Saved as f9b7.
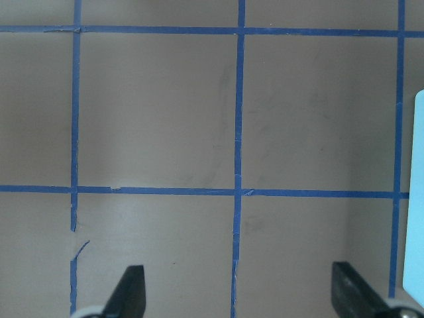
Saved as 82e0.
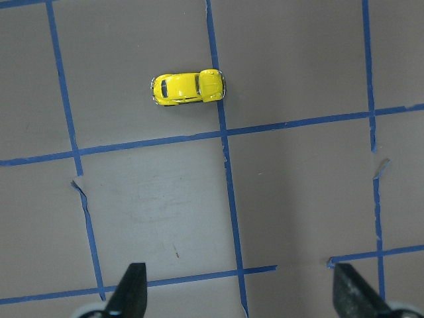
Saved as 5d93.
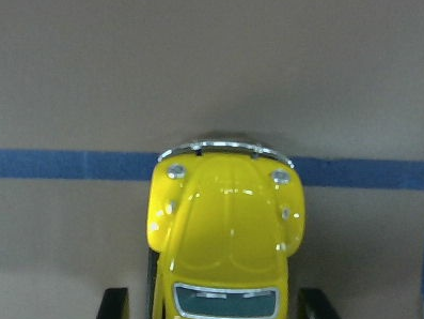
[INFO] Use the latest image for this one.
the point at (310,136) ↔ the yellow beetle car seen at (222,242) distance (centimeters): 5.2
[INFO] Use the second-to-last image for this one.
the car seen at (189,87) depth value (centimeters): 45.1
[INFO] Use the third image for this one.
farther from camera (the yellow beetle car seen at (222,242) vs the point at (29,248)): point at (29,248)
